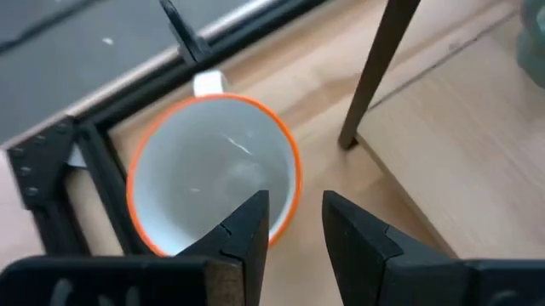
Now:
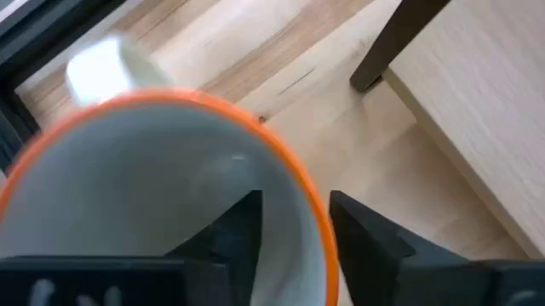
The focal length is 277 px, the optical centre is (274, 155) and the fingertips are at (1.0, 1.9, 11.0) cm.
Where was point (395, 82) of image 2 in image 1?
[362, 142]
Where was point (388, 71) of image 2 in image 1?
[357, 134]
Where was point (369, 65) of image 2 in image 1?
[347, 128]
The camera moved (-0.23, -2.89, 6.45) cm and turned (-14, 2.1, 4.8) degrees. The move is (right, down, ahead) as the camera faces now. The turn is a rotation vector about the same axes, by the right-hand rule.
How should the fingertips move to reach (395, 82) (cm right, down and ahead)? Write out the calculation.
In image 1: (362, 142)
Lens distortion: small
Corrected for the turn = (362, 142) rotated by (14, -2.1, -4.8) degrees = (350, 65)
Parallax in x = 350 - 395 = -45 px
Pixels from centre = 350 - 274 = 76 px
Depth = (focal length * move right - pixels from centre * move ahead) / parallax = (277 * (-0.23) - 76 * 6.45) / (-45) = (-63.71 - 490.2) / (-45) = -553.91 / (-45) = 12.3 cm
Right of the camera = (x - centre x) * depth / focal length = (395 - 274) * 12.3 / 277 = 5.4 cm
Down from the camera = (y - centre y) * depth / focal length = (82 - 155) * 12.3 / 277 = -3.2 cm
Offset = (right, down, depth) - fingertips = (5.4, -3.2, 12.3) - (1.0, 1.9, 11.0) = (4.4, -5.1, 1.3) cm
Would the fingertips close on that exact spot? no
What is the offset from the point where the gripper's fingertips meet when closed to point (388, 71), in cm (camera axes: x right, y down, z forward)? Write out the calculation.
In image 1: (357, 134)
Lens distortion: small
Corrected for the turn = (357, 134) rotated by (14, -2.1, -4.8) degrees = (345, 57)
Parallax in x = 345 - 388 = -43 px
Pixels from centre = 345 - 274 = 71 px
Depth = (focal length * move right - pixels from centre * move ahead) / parallax = (277 * (-0.23) - 71 * 6.45) / (-43) = (-63.71 - 457.95) / (-43) = -521.66 / (-43) = 12.1 cm
Right of the camera = (x - centre x) * depth / focal length = (388 - 274) * 12.1 / 277 = 5.0 cm
Down from the camera = (y - centre y) * depth / focal length = (71 - 155) * 12.1 / 277 = -3.7 cm
Offset = (right, down, depth) - fingertips = (5.0, -3.7, 12.1) - (1.0, 1.9, 11.0) = (4.0, -5.6, 1.1) cm
Would the fingertips close on that exact spot? no
